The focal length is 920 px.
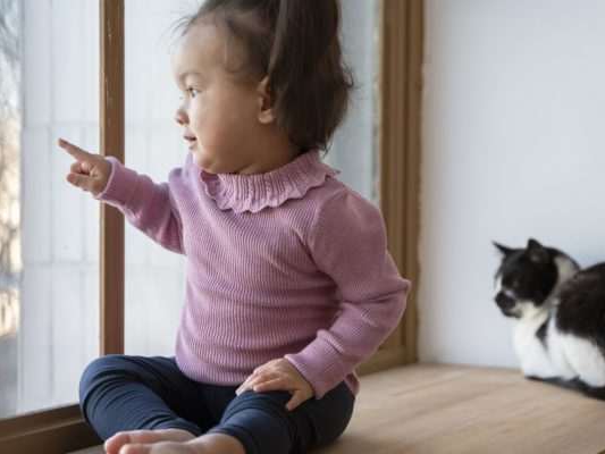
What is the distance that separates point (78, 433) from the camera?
3.92 feet

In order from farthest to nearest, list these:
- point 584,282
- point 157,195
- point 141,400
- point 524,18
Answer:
1. point 524,18
2. point 584,282
3. point 157,195
4. point 141,400

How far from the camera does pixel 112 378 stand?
42.8 inches

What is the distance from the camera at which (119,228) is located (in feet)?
4.14

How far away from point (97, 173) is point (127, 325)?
28 centimetres

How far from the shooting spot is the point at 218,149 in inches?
44.9

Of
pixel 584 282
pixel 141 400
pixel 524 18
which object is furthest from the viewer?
pixel 524 18

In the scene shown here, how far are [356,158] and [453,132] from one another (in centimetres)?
24

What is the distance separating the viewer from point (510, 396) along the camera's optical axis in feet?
5.15

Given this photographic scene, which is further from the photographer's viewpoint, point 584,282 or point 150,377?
point 584,282

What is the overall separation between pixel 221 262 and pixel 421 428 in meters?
0.38

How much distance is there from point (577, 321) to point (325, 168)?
0.61m

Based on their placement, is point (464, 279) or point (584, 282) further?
point (464, 279)

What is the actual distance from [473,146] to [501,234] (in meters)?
0.19

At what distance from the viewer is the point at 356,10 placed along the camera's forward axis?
1.86m

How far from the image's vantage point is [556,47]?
1854mm

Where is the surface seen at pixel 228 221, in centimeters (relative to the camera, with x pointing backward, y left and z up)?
(-116, 9, 1)

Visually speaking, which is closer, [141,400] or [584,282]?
[141,400]

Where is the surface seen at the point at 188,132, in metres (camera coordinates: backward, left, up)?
(-1.15, 0.14, 0.12)

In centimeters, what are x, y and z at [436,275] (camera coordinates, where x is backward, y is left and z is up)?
(-199, -29, -10)

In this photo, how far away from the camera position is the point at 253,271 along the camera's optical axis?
114cm

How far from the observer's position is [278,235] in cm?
113

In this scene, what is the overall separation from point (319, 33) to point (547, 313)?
0.83 m
